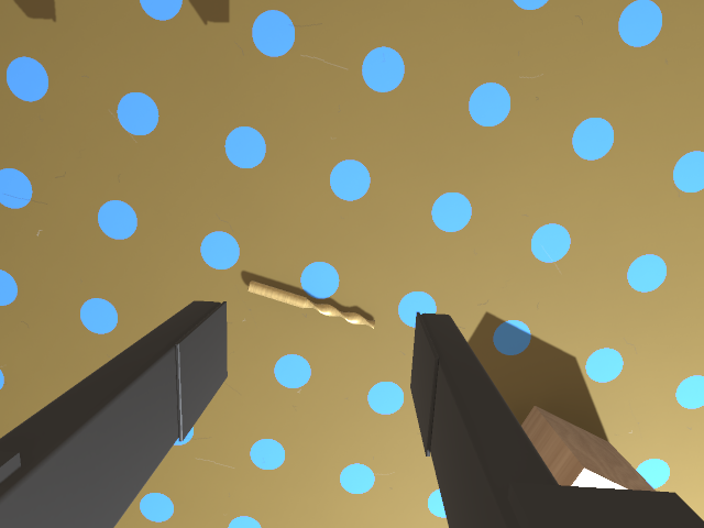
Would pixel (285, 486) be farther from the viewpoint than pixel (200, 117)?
Yes.
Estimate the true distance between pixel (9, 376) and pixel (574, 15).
Around 13.0 in.
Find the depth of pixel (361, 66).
Around 7.5 in.
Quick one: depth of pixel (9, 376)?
Around 8.8 in.
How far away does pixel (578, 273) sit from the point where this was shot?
Around 8.2 in.
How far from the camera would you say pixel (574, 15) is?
Around 7.3 in.
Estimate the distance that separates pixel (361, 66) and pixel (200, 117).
Around 3.1 in.
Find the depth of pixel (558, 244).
Around 8.1 in.
